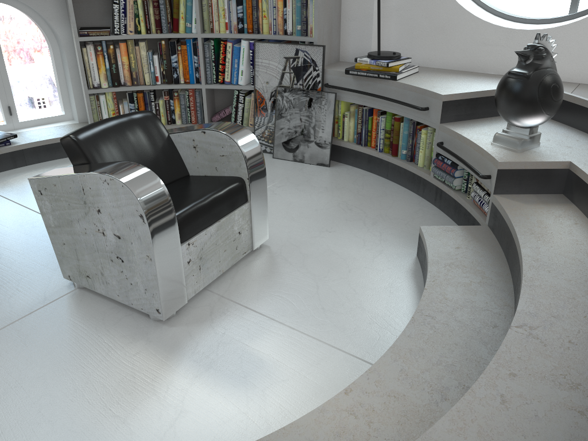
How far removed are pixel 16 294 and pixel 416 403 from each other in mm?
1874

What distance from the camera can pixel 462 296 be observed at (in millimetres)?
2049

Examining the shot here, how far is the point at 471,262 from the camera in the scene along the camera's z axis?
2.29m

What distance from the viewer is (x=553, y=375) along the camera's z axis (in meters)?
1.42

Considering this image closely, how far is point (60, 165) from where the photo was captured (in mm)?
3905

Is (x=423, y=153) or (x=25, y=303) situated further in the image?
(x=423, y=153)

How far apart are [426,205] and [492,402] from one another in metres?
1.99

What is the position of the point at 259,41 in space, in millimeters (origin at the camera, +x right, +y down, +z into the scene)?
(-258, -1233, 3837)

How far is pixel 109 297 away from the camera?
2287 millimetres

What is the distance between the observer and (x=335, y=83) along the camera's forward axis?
3704 mm

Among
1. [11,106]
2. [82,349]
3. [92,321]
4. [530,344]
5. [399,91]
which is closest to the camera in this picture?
[530,344]

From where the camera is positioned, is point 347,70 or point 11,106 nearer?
point 347,70

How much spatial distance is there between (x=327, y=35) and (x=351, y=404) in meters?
2.90

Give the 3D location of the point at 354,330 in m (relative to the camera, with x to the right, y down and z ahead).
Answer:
(0.25, 0.52, 2.13)

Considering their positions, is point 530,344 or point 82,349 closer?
point 530,344

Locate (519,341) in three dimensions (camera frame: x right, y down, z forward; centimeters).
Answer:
(69, 41, 155)

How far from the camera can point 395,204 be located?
10.6 ft

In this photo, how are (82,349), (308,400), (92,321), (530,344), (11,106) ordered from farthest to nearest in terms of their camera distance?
(11,106)
(92,321)
(82,349)
(308,400)
(530,344)

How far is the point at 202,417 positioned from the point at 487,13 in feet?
10.6

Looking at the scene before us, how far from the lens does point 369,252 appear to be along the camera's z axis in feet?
8.85

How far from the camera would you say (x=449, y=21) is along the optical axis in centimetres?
355

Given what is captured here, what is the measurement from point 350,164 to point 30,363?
2.55 m

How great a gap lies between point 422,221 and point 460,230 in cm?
48
